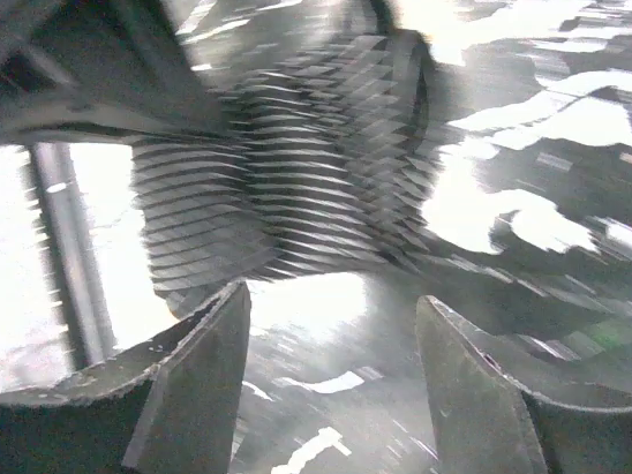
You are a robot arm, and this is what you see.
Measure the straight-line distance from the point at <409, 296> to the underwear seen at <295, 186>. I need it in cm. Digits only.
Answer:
7.0
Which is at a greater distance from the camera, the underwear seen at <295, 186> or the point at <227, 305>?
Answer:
underwear seen at <295, 186>
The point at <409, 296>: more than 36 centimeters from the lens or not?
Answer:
nope
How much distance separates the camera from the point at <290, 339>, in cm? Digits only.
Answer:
22.1
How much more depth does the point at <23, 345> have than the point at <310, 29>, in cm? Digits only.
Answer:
8.4
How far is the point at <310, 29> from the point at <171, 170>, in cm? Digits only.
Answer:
8.9
